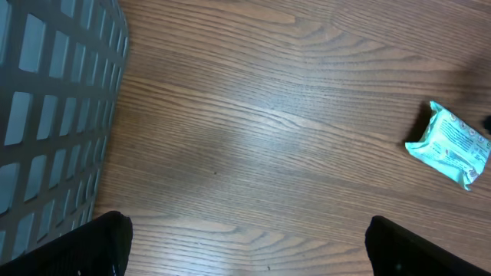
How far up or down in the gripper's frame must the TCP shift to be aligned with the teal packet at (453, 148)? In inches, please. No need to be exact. The gripper should go 3 in down.
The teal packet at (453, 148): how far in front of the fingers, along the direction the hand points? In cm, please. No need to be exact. 22 cm more.
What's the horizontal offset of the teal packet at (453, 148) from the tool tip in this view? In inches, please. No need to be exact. 11 in to the right, more or less.
